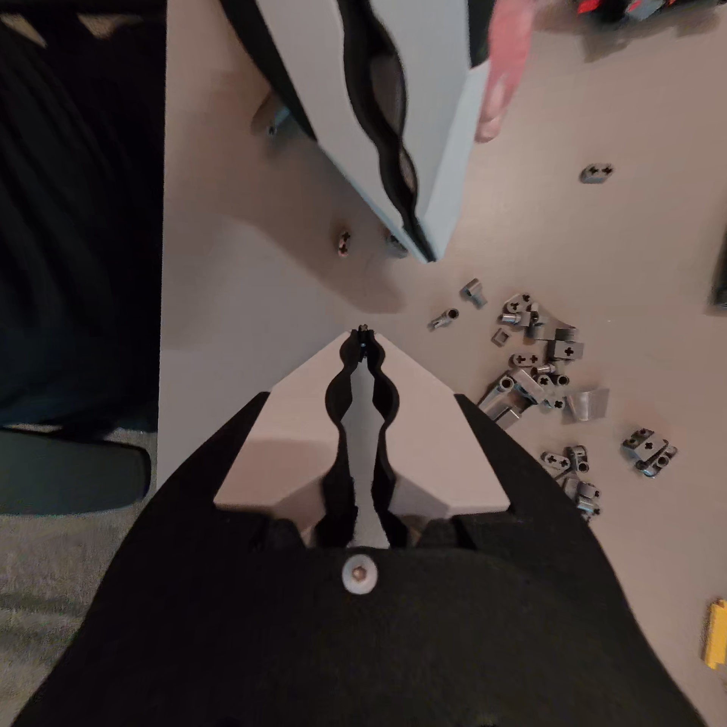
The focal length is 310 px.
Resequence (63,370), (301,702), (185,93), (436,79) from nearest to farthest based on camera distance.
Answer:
(301,702)
(436,79)
(185,93)
(63,370)

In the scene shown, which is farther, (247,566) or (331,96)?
(331,96)

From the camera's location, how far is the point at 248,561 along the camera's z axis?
51 millimetres

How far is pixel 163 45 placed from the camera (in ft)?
1.022

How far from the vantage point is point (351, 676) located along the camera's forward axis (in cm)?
4.0

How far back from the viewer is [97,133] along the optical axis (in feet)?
0.748

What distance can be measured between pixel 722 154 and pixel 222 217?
0.286 m

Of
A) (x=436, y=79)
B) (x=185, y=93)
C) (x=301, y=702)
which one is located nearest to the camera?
(x=301, y=702)

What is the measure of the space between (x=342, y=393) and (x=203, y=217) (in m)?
0.152

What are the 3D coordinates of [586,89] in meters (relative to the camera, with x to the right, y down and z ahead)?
(0.124, -0.152, 0.170)

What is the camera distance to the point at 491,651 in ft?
0.137

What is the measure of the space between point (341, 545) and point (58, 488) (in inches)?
13.76

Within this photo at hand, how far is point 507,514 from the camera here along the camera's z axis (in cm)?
6.3

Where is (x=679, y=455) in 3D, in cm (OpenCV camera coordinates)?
(19.1, 5.6, 18.5)

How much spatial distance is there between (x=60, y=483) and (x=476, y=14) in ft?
1.613

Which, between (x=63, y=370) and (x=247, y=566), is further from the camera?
(x=63, y=370)

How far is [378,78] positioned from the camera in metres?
0.166

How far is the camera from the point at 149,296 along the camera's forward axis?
265 mm

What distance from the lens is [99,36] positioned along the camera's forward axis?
0.322 m

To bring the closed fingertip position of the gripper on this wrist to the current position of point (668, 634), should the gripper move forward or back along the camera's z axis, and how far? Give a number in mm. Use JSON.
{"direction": "forward", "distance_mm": 40}

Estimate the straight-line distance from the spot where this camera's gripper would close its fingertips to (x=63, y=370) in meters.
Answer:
0.253

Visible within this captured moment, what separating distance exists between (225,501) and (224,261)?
0.158 m

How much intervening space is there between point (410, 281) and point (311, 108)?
0.096 metres

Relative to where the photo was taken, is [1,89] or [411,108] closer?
[411,108]

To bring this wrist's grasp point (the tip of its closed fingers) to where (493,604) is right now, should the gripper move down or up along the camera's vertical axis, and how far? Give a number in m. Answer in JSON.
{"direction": "down", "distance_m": 0.051}

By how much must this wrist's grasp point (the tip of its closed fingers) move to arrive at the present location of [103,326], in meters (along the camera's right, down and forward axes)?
(-0.206, -0.014, 0.089)

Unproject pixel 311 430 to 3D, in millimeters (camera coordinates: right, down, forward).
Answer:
(-14, 18, 81)
